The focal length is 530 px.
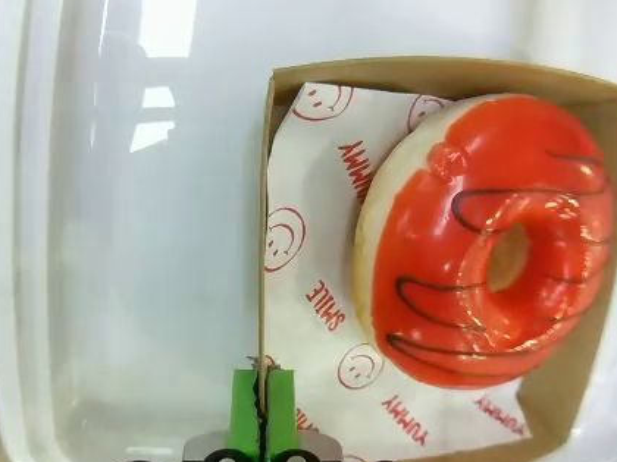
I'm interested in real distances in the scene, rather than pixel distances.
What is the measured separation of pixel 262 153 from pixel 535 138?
7.7cm

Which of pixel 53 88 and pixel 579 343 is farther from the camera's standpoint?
pixel 579 343

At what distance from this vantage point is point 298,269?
0.539 feet

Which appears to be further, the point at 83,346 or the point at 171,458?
the point at 171,458

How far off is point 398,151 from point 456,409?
0.326ft

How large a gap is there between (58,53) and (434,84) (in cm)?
10.6

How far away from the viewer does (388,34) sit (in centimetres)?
15.6

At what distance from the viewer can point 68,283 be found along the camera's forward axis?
15.2cm

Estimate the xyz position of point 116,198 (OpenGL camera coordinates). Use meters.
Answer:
(-0.057, 0.010, -0.151)

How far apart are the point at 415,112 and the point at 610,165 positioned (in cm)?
7.2

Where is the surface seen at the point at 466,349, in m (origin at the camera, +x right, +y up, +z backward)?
(0.046, -0.034, -0.148)

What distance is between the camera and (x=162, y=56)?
143mm

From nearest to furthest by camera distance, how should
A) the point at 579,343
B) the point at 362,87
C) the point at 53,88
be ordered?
the point at 53,88
the point at 362,87
the point at 579,343

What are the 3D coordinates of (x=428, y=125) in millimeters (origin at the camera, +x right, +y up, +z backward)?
(34, 30, -148)

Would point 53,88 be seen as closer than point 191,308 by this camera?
Yes

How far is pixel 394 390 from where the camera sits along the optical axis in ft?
0.58

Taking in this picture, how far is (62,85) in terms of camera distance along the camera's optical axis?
131 mm

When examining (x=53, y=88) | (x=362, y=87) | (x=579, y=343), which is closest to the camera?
(x=53, y=88)

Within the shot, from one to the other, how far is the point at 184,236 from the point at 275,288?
3.2cm

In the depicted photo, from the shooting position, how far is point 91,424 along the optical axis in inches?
6.64

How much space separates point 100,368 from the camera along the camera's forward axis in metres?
0.16

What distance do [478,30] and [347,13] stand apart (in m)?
0.04

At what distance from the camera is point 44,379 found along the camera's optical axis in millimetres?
149
